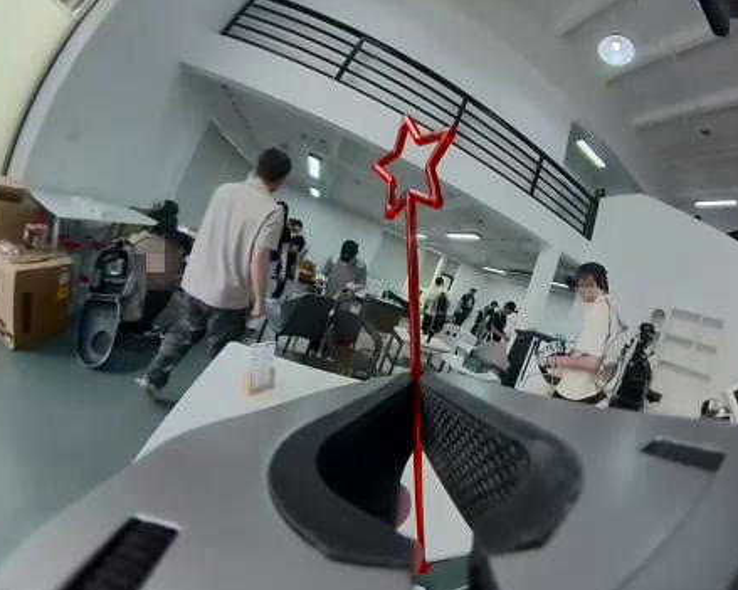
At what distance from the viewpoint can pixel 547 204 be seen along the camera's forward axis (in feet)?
10.579

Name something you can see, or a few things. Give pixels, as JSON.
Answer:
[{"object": "star stick", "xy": [414, 328]}]

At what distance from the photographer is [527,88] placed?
2.659 metres

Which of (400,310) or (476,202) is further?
(400,310)

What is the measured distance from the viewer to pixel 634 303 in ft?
7.661

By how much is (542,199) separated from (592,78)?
2.879 meters

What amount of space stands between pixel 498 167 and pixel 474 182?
69.1cm

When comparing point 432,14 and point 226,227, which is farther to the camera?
point 432,14

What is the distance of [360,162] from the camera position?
354.3cm

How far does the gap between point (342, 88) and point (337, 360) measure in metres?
2.668

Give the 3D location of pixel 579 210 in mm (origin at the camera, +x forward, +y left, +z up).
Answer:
(3266, -3561, 1333)

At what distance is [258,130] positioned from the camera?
3870 millimetres

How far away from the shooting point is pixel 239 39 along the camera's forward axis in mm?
1955

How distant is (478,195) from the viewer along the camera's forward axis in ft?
8.850

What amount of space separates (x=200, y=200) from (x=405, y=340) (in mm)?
4154

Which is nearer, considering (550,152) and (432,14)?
(432,14)

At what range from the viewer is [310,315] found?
2023 mm

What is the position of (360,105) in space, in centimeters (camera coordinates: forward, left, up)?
(223.6, 15.1, 198.5)
